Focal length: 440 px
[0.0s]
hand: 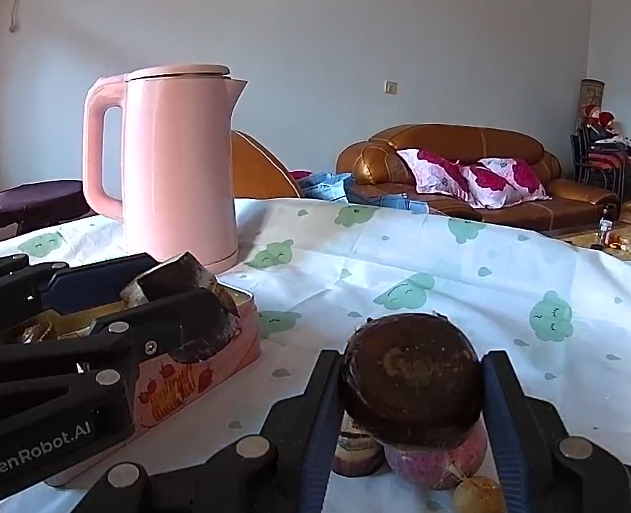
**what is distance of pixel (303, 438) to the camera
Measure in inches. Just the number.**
3.3

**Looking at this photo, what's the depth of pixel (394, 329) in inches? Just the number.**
4.5

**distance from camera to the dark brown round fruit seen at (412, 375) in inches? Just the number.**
4.2

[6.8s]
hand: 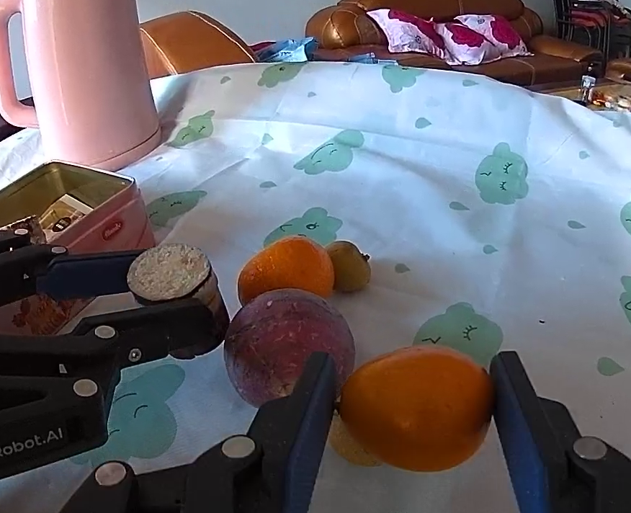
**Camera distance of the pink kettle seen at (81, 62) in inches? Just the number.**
13.9

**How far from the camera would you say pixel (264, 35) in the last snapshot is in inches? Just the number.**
97.2

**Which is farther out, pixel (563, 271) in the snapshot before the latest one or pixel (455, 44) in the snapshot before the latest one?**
pixel (455, 44) in the snapshot before the latest one

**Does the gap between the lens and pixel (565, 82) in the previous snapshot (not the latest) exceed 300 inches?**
no

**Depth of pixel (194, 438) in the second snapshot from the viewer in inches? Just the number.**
6.7

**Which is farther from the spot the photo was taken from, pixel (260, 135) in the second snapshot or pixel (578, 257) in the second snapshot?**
pixel (260, 135) in the second snapshot

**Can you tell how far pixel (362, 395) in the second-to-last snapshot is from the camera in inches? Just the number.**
4.1

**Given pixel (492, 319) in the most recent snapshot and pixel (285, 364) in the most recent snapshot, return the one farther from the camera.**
pixel (492, 319) in the most recent snapshot

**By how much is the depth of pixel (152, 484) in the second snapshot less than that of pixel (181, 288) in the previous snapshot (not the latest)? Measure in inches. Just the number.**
3.7

